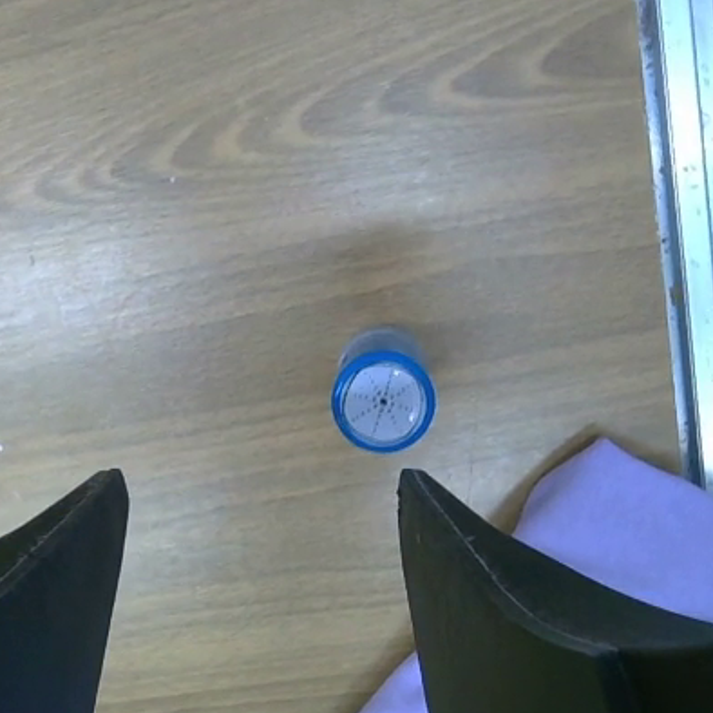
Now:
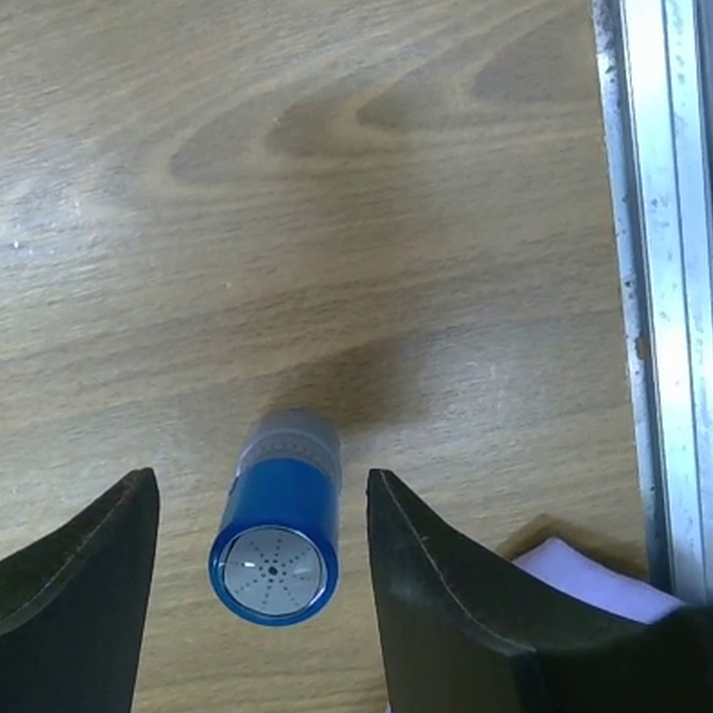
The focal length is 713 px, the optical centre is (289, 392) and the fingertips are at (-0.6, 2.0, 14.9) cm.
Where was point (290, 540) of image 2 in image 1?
[398, 376]
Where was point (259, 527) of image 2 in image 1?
[374, 366]
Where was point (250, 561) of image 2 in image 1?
[366, 393]
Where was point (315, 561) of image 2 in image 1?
[417, 394]
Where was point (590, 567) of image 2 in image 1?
[633, 461]
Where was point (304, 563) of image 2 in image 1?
[409, 395]
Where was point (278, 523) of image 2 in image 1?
[389, 362]
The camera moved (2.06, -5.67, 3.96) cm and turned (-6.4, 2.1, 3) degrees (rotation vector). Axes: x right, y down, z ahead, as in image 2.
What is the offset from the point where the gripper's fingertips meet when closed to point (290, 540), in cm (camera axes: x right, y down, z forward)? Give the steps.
In image 1: (398, 376)
Lens distortion: small
Corrected for the turn = (398, 376) rotated by (6.4, -2.1, -3) degrees = (369, 291)
Parallax in y = 291 - 540 = -249 px
Pixels from centre = 291 - 392 = -101 px
Depth = (focal length × move down - pixels from centre × move ahead) / parallax = (713 × (-5.67) - (-101) × 3.96) / (-249) = (-4042.71 - (-399.96)) / (-249) = -3642.75 / (-249) = 14.6 cm
Right of the camera = (x - centre x) × depth / focal length = (290 - 289) × 14.6 / 713 = 0.0 cm
Down from the camera = (y - centre y) × depth / focal length = (540 - 392) × 14.6 / 713 = 3.0 cm
From the fingertips = (right, down, depth) - fingertips = (0.0, 3.0, 14.6) - (-0.6, 2.0, 14.9) = (0.6, 1.0, -0.3) cm
Is that point where the fingertips would close? yes
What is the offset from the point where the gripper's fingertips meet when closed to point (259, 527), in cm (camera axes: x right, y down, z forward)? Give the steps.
In image 1: (374, 366)
Lens distortion: small
Corrected for the turn = (374, 366) rotated by (6.4, -2.1, -3) degrees = (345, 282)
Parallax in y = 282 - 527 = -245 px
Pixels from centre = 282 - 392 = -110 px
Depth = (focal length × move down - pixels from centre × move ahead) / parallax = (713 × (-5.67) - (-110) × 3.96) / (-245) = (-4042.71 - (-435.6)) / (-245) = -3607.11 / (-245) = 14.7 cm
Right of the camera = (x - centre x) × depth / focal length = (259 - 289) × 14.7 / 713 = -0.6 cm
Down from the camera = (y - centre y) × depth / focal length = (527 - 392) × 14.7 / 713 = 2.8 cm
From the fingertips = (right, down, depth) - fingertips = (-0.6, 2.8, 14.7) - (-0.6, 2.0, 14.9) = (0.0, 0.8, -0.2) cm
Is that point where the fingertips would close? yes
